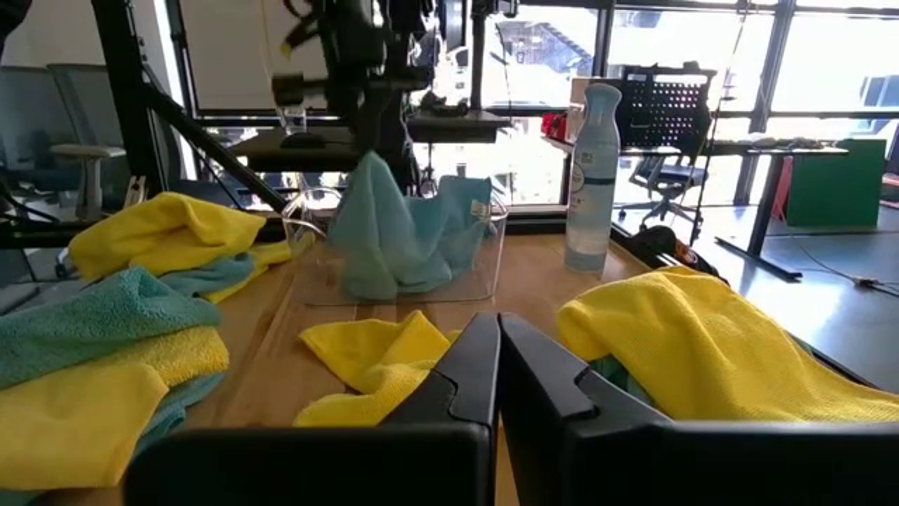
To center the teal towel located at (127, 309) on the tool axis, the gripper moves 25.0cm to the left and 9.7cm down.
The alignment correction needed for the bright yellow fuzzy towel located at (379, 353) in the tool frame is 8.2cm to the left and 17.6cm down.
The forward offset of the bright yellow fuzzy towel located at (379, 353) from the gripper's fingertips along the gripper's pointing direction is 26.3cm.
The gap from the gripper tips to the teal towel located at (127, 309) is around 33.2cm.
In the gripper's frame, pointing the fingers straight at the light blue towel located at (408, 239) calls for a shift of 6.7cm to the left and 11.0cm down.
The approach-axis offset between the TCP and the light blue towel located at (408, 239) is 39.2cm.
